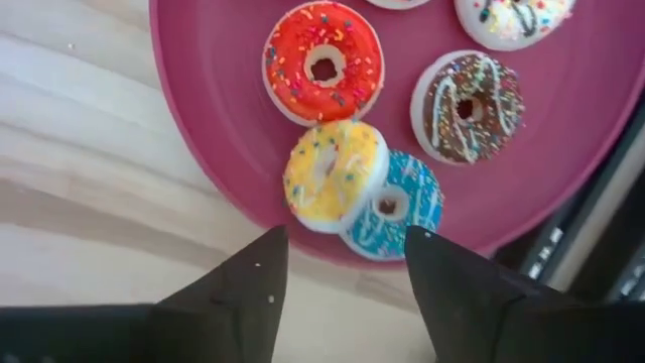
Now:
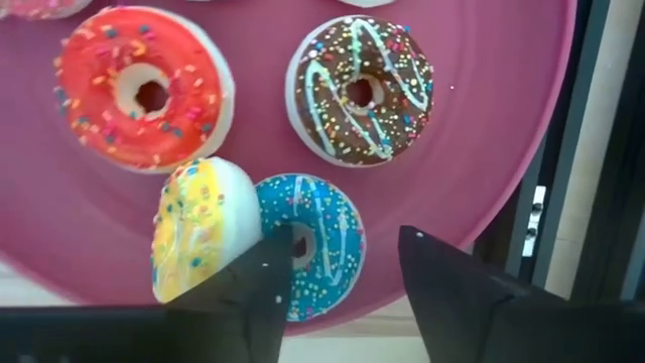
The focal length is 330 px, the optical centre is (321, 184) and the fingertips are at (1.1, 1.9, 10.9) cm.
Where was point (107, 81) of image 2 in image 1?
[306, 50]
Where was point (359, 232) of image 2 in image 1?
[441, 209]
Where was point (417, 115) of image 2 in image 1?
[502, 137]
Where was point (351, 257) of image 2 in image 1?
[433, 225]
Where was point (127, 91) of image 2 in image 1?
[310, 61]
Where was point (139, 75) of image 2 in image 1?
[323, 52]
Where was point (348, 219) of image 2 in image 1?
[438, 197]
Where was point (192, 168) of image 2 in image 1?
[358, 127]
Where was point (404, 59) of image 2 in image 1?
[508, 95]
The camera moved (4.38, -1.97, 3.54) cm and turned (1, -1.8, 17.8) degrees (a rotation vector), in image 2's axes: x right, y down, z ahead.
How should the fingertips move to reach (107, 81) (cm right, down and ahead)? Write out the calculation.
Same point in image 1: (306, 50)
Lens distortion: small
Corrected for the turn = (306, 50) rotated by (-1, 1.8, -17.8) degrees = (277, 66)
Disparity in x = 277 − 107 = 170 px
Pixels from centre = 277 − 321 = -44 px
Depth = (focal length × move right − pixels from centre × move ahead) ÷ disparity = (330 × 4.38 − (-44) × 3.54) ÷ 170 = (1445.4 − (-155.76)) ÷ 170 = 1601.16 ÷ 170 = 9.4 cm
Right of the camera = (x − centre x) × depth ÷ focal length = (107 − 321) × 9.4 ÷ 330 = -6.1 cm
Down from the camera = (y − centre y) × depth ÷ focal length = (81 − 184) × 9.4 ÷ 330 = -2.9 cm
From the fingertips = (right, down, depth) − fingertips = (-6.1, -2.9, 9.4) − (1.1, 1.9, 10.9) = (-7.2, -4.8, -1.5) cm
Would closing now pinch that exact spot? no
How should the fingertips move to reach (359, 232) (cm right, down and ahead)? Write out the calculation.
Same point in image 1: (441, 209)
Lens distortion: small
Corrected for the turn = (441, 209) rotated by (-1, 1.8, -17.8) degrees = (456, 175)
Disparity in x = 456 − 359 = 97 px
Pixels from centre = 456 − 321 = 135 px
Depth = (focal length × move right − pixels from centre × move ahead) ÷ disparity = (330 × 4.38 − 135 × 3.54) ÷ 97 = (1445.4 − 477.9) ÷ 97 = 967.5 ÷ 97 = 10.0 cm
Right of the camera = (x − centre x) × depth ÷ focal length = (359 − 321) × 10.0 ÷ 330 = 1.2 cm
Down from the camera = (y − centre y) × depth ÷ focal length = (232 − 184) × 10.0 ÷ 330 = 1.5 cm
From the fingertips = (right, down, depth) − fingertips = (1.2, 1.5, 10.0) − (1.1, 1.9, 10.9) = (0.1, -0.4, -0.9) cm
Would closing now pinch that exact spot? yes
